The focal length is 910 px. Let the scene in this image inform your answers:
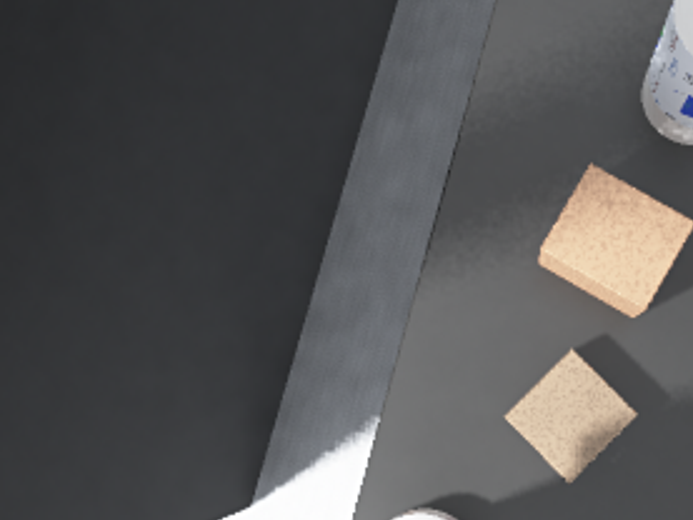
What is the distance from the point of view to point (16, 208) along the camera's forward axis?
713mm

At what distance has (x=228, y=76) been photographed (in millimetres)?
1013

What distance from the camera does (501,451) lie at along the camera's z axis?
0.64 metres

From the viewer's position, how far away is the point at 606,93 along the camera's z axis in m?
0.66

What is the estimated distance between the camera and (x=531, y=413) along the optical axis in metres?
0.61

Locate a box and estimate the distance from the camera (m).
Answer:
[571, 416], 0.604 m

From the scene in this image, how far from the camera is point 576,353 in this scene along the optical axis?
2.001ft
